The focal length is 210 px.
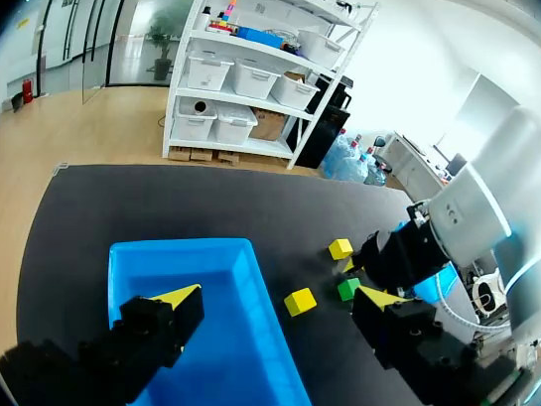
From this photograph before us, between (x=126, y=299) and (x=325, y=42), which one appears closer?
(x=126, y=299)

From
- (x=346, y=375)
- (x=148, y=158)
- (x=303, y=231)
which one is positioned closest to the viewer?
(x=346, y=375)

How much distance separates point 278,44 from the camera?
1088 millimetres

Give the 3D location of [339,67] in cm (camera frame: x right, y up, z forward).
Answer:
(50.8, 102.3, 127.0)

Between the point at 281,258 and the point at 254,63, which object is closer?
the point at 281,258

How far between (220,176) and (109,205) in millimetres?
229

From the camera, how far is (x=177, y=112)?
1.24m

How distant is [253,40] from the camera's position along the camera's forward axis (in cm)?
101.5

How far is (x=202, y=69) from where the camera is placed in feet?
3.50

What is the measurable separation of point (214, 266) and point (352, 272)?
264 mm

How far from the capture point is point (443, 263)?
0.558ft

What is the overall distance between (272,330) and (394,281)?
0.515 ft

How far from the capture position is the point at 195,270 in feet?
0.84

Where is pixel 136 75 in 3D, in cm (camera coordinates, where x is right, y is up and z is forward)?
(-181.1, 173.0, 199.4)

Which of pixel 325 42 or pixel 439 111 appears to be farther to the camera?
pixel 439 111

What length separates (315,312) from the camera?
0.29 meters

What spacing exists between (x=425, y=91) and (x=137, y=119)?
362.1 cm

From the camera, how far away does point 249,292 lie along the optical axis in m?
0.24

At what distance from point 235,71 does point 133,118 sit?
119.8cm

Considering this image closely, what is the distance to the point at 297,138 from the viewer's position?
1.78m

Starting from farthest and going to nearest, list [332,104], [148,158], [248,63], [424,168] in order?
1. [424,168]
2. [332,104]
3. [148,158]
4. [248,63]

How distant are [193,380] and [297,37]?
1.89m

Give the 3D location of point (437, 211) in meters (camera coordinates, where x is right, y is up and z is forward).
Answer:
(0.179, -0.007, 0.172)
